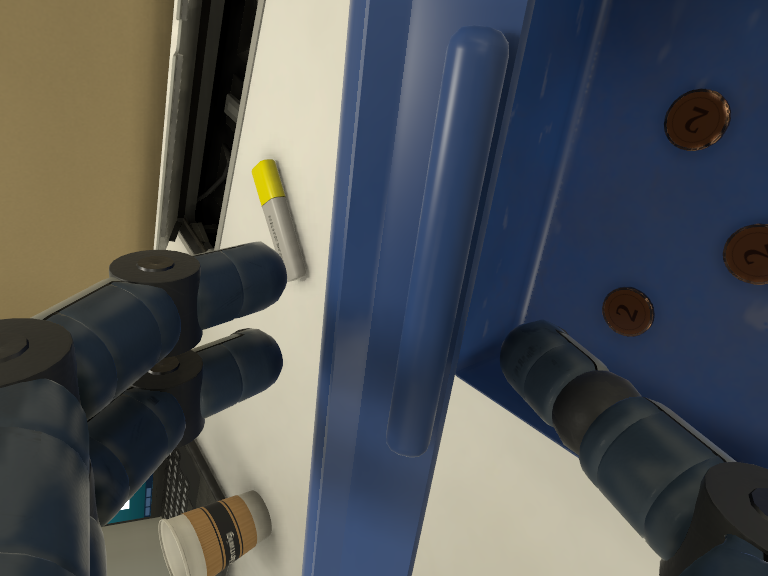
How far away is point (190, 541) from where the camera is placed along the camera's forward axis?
583 mm

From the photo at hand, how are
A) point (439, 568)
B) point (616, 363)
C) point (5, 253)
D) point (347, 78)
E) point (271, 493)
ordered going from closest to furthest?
point (347, 78) → point (616, 363) → point (439, 568) → point (271, 493) → point (5, 253)

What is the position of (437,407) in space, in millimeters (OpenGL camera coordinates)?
(10, -22, -94)

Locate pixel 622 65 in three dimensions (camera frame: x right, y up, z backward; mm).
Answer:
(107, 100, -234)

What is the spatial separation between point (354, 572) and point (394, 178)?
89 millimetres

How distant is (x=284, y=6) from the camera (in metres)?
0.423

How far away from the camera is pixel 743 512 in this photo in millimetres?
73

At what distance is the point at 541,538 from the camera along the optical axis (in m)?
0.328

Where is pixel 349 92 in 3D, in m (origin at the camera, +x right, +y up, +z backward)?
(-0.005, 0.030, -0.081)

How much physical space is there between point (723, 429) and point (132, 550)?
45.38 inches

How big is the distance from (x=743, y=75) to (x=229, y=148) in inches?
21.80

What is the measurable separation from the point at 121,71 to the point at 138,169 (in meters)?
0.140

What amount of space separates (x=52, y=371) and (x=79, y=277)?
32.76 inches

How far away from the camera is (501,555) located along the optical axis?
357 mm

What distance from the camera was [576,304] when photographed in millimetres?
274

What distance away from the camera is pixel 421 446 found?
0.091m

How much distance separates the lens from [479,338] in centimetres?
28.9

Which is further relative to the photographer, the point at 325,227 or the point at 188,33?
the point at 188,33

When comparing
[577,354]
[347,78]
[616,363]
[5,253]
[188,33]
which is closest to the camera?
[347,78]

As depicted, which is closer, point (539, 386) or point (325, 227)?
point (539, 386)

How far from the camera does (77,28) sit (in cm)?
56.5

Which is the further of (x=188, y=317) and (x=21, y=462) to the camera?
(x=188, y=317)

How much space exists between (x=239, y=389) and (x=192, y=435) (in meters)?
0.013
